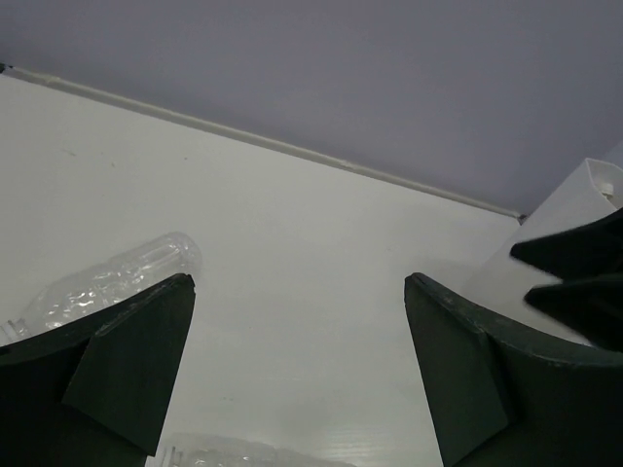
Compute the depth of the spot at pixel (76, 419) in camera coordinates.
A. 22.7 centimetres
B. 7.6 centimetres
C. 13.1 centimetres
B
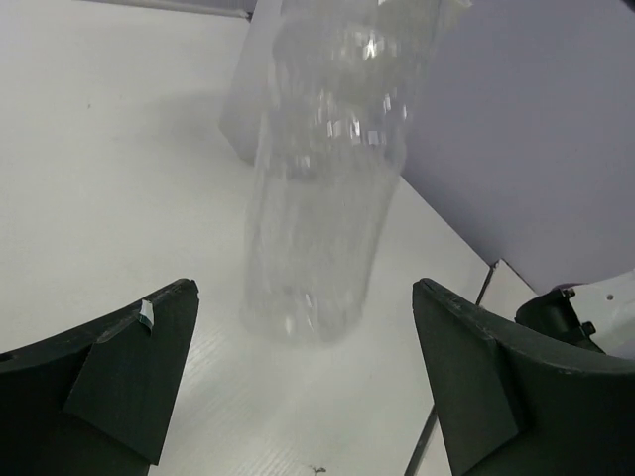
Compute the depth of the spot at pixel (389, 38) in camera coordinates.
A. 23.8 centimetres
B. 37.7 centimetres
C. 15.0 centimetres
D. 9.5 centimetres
B
